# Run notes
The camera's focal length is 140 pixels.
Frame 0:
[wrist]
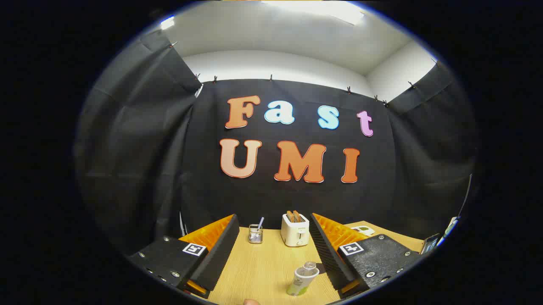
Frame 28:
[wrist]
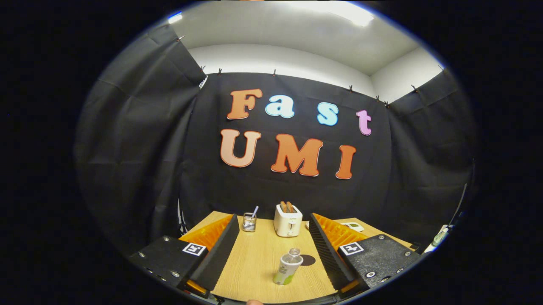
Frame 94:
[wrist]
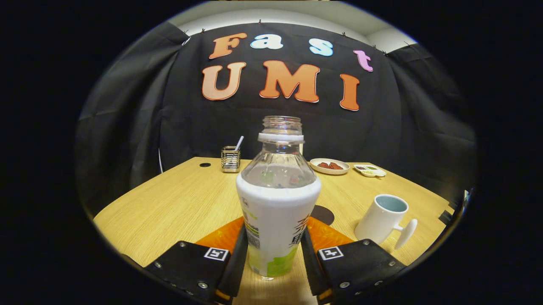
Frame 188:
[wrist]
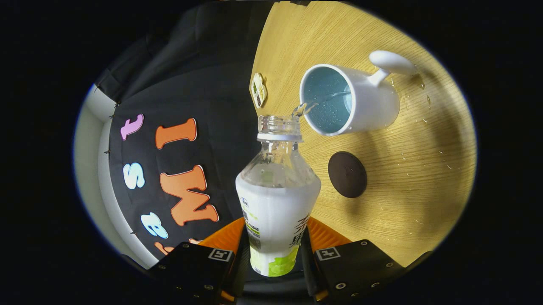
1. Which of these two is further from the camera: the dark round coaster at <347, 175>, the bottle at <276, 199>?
The dark round coaster
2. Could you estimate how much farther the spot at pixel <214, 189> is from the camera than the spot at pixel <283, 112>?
Approximately 20.4 centimetres
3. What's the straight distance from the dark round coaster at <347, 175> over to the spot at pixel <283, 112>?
Approximately 30.7 centimetres
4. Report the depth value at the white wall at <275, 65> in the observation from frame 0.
Approximately 128.7 centimetres
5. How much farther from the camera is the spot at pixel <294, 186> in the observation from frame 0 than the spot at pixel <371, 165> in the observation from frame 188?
69.5 centimetres
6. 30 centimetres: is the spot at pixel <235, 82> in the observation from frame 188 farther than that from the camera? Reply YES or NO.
YES
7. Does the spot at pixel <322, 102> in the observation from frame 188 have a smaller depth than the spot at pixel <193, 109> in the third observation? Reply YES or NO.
YES
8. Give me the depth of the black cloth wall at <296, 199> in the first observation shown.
Approximately 86.6 centimetres
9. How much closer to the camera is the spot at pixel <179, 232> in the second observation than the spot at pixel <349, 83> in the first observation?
58.2 centimetres
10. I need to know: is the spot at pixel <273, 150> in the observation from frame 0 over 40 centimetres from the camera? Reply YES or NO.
YES
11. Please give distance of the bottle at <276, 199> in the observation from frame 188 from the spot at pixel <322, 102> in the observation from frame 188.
Approximately 13.8 centimetres
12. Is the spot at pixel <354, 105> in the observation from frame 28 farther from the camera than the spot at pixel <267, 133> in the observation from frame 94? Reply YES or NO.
YES
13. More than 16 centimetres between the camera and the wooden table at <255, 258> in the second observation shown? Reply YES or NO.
YES
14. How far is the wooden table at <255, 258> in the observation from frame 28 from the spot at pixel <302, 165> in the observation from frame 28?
Approximately 72.1 centimetres
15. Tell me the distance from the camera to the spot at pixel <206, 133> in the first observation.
Approximately 93.4 centimetres
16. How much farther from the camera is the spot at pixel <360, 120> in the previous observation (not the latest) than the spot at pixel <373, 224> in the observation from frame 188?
55.7 centimetres
